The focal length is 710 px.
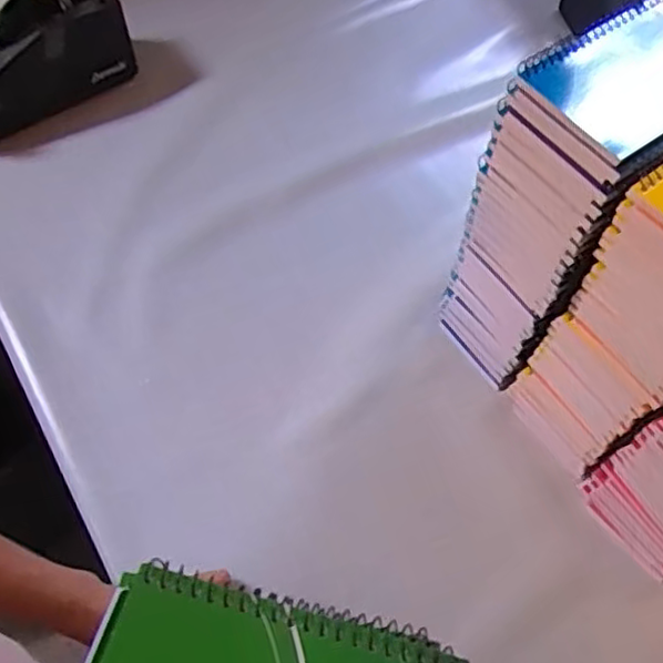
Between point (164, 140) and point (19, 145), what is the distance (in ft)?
0.473

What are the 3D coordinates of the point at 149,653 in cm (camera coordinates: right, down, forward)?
(-6.7, 11.9, 25.9)

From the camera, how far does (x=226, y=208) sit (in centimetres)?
69.4

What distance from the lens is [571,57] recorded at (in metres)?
0.422

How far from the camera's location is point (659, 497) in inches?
22.92

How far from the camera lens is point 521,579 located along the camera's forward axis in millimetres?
541

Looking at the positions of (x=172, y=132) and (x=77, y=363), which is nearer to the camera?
(x=77, y=363)

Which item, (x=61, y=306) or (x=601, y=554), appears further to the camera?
(x=61, y=306)

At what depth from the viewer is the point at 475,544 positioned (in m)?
0.552

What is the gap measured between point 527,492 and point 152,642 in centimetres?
38.8

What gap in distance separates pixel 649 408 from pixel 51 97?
62.7cm

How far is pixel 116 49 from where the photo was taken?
2.393 feet

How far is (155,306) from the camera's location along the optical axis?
65.8cm

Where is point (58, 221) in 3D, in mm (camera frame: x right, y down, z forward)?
(-269, -108, 702)

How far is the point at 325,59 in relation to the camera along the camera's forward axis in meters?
0.847

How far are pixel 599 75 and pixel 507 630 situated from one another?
0.393 metres

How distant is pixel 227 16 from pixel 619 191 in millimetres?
609

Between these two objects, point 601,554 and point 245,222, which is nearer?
point 601,554

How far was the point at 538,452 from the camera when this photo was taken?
0.596 metres

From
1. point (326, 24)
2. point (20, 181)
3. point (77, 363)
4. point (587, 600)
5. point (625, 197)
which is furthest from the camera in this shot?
point (326, 24)

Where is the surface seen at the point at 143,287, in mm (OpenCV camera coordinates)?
(-177, -41, 668)

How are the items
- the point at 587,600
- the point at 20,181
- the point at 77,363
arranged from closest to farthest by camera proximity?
the point at 587,600, the point at 77,363, the point at 20,181

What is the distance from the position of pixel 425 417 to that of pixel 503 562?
13.0 centimetres
